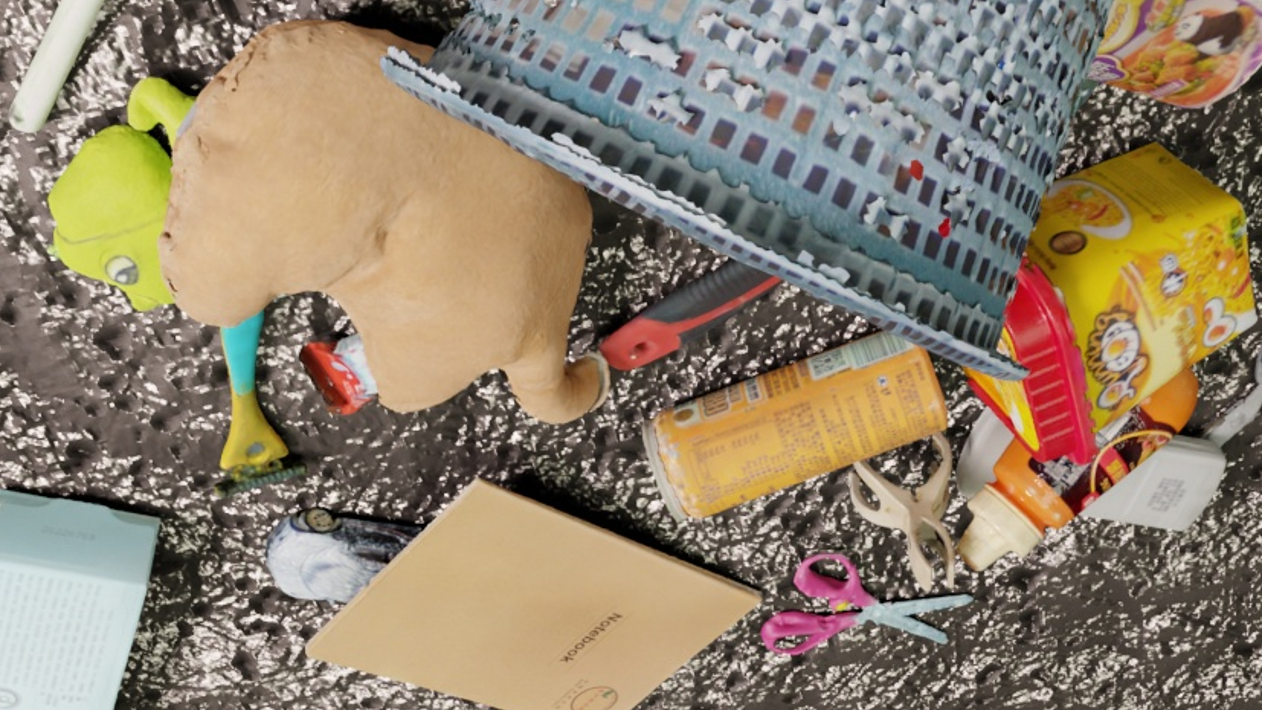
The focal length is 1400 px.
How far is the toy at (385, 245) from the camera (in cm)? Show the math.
Opposite edges: (163, 220), (594, 220)
Physical size ≈ 18.0 cm
Size in pixels = 594 - 163 = 431 px
Distance = focal length * physical size / size in pixels = 1400 * 18.0 / 431 = 58.5 cm
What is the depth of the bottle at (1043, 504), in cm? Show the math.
Opposite edges: (958, 552), (1194, 374)
Physical size ≈ 15.3 cm
Size in pixels = sqrt((1194 - 958)^2 + (552 - 374)^2) = 296 px
Distance = focal length * physical size / size in pixels = 1400 * 15.3 / 296 = 72.4 cm
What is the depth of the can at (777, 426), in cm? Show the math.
Opposite edges: (654, 474), (935, 372)
Physical size ≈ 15.0 cm
Size in pixels = sqrt((935 - 654)^2 + (474 - 372)^2) = 299 px
Distance = focal length * physical size / size in pixels = 1400 * 15.0 / 299 = 70.2 cm
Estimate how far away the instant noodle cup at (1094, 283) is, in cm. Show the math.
Opposite edges: (981, 398), (1230, 194)
Physical size ≈ 15.1 cm
Size in pixels = sqrt((1230 - 981)^2 + (398 - 194)^2) = 322 px
Distance = focal length * physical size / size in pixels = 1400 * 15.1 / 322 = 65.7 cm
